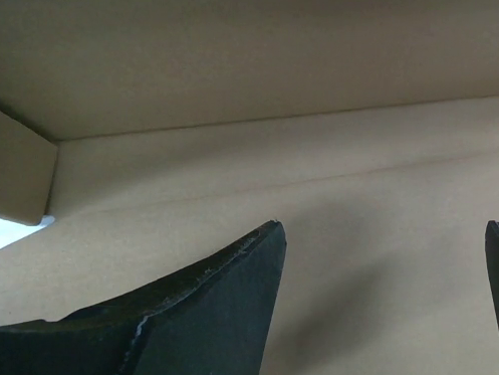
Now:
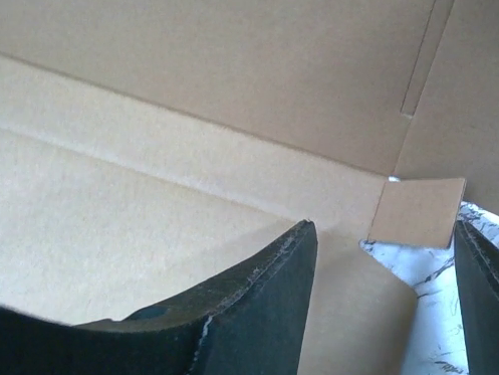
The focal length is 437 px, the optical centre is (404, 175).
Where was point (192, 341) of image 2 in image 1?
on the gripper
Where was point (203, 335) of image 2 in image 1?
on the gripper
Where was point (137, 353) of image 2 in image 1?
on the gripper
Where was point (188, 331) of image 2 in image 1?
on the gripper
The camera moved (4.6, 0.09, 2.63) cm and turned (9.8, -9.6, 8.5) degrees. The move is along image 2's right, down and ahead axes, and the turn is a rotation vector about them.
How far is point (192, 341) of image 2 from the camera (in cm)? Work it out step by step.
In image 1: it moves with the camera, so can't triangulate
Estimated depth ≈ 6.1 cm
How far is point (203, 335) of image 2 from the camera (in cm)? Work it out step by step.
In image 1: it moves with the camera, so can't triangulate
Estimated depth ≈ 6.4 cm
